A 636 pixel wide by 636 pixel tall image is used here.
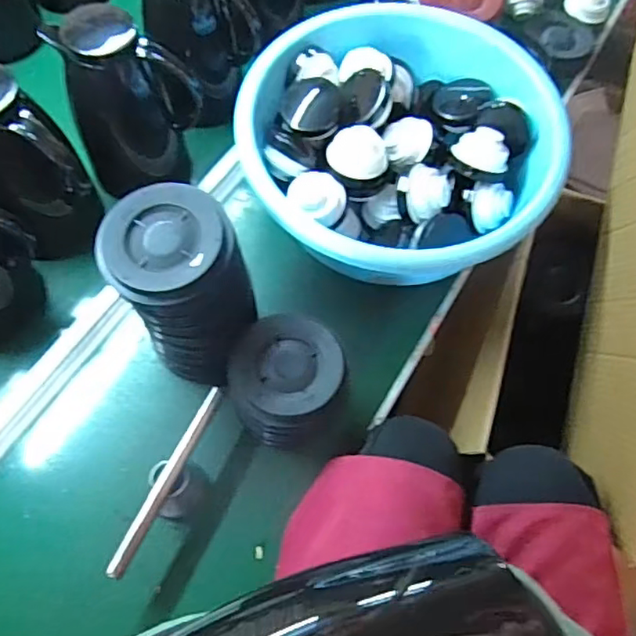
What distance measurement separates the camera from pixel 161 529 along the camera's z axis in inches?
24.34

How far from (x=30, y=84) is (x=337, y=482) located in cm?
74.9

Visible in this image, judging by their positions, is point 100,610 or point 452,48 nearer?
point 100,610

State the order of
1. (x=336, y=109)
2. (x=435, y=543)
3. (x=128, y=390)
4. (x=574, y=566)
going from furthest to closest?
(x=336, y=109)
(x=128, y=390)
(x=574, y=566)
(x=435, y=543)

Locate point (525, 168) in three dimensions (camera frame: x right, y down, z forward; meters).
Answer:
(0.262, -0.188, 0.733)

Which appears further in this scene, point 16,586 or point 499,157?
point 499,157

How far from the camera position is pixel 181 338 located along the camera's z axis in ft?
2.105

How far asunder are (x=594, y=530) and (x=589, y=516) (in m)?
0.013

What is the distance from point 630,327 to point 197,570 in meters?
0.526

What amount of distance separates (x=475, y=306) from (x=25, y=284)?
59.2 centimetres

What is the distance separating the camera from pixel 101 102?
26.74 inches

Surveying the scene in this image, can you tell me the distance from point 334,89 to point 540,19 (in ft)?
1.421

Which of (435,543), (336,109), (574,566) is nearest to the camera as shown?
(435,543)

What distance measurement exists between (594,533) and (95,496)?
0.508 meters

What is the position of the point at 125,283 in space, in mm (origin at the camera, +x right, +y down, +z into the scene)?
(-170, -30, 522)

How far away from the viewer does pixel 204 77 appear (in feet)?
2.608

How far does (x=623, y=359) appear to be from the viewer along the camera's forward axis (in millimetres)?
618

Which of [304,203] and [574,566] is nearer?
[574,566]

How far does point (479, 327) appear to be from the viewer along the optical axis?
81.6 centimetres

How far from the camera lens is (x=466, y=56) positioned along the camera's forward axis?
785mm

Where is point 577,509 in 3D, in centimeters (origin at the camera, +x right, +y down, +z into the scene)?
(24.7, 18.2, 54.4)

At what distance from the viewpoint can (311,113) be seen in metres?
0.775

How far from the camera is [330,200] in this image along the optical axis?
698 millimetres
